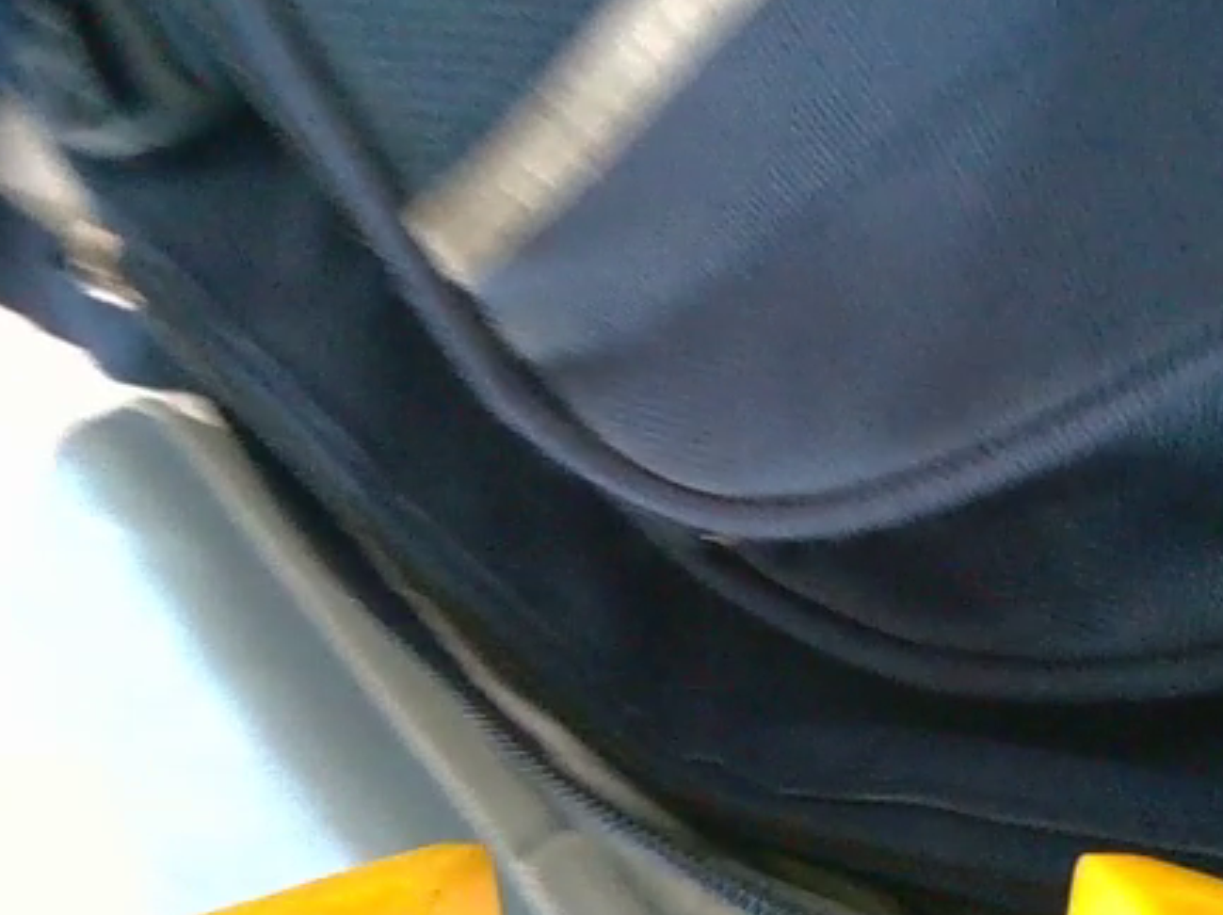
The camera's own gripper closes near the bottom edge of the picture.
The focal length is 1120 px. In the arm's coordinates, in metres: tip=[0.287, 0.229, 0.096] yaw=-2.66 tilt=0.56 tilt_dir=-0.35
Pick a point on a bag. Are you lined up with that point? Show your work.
Bag: at (984, 314)
Spot straight below the gripper: (906, 797)
Gap right in the picture ~ 0.012 m
Gap up in the picture ~ 0.051 m
Picture right, in the arm's axes = (cos(yaw), sin(yaw)) = (cos(-2.66), sin(-2.66)) = (-0.886, -0.463)
Picture up, in the arm's axes = (-sin(yaw), cos(yaw)) = (0.463, -0.886)
Move = gap right * picture right + gap up * picture up = 0.012 * (-0.886, -0.463) + 0.051 * (0.463, -0.886) = (0.013, -0.051) m
New position = tip + move = (0.287, 0.229) + (0.013, -0.051) = (0.300, 0.178) m
Distance to move = sqrt(0.013**2 + (-0.051)**2) = 0.053 m
Lined up (within 0.02 m)? 0.053 >= 0.02, so no
